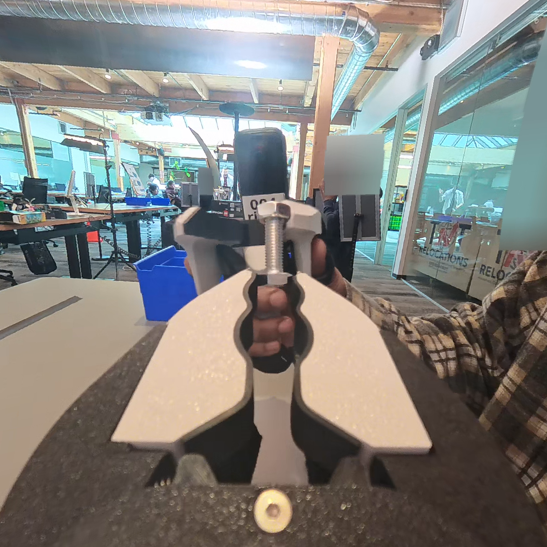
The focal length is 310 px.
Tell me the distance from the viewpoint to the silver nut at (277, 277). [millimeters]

about 133 mm

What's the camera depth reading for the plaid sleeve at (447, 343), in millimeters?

about 354 mm

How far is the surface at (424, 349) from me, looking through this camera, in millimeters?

about 350 mm

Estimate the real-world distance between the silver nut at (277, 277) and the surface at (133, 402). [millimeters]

about 78 mm

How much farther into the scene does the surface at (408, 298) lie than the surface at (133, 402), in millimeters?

about 3330 mm

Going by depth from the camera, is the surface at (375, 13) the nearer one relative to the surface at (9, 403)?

no

